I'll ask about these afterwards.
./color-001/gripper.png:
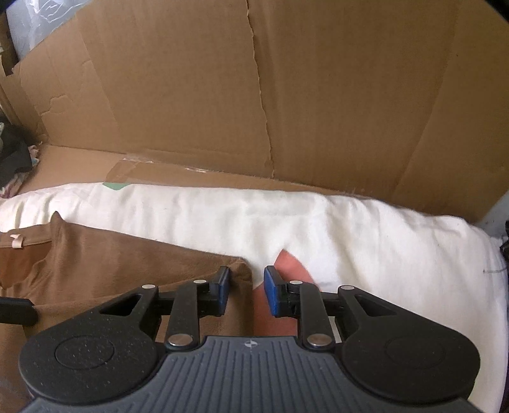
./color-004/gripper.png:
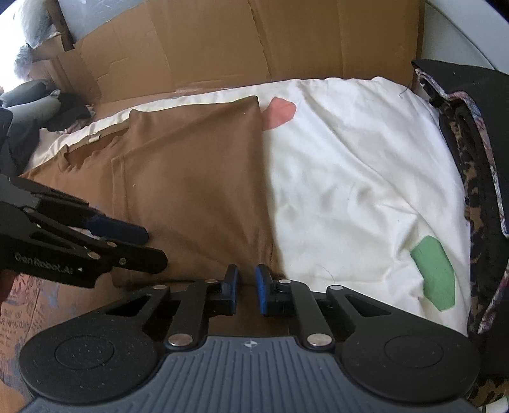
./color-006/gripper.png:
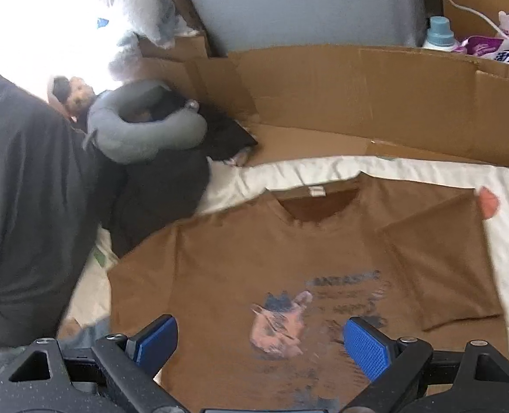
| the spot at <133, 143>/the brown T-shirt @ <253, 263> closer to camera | the brown T-shirt @ <253, 263> |
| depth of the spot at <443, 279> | 414mm |
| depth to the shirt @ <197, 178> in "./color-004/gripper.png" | 218mm |
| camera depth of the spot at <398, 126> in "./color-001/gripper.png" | 132mm |
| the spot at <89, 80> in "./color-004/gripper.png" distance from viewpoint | 479mm |
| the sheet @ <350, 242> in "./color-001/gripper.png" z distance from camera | 158mm |
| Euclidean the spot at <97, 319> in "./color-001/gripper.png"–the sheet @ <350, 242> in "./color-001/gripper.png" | 157mm |
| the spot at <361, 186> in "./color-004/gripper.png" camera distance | 181mm |
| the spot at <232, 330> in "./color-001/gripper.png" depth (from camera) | 116mm |
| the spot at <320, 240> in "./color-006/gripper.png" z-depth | 535mm |
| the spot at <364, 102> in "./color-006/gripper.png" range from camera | 607mm |
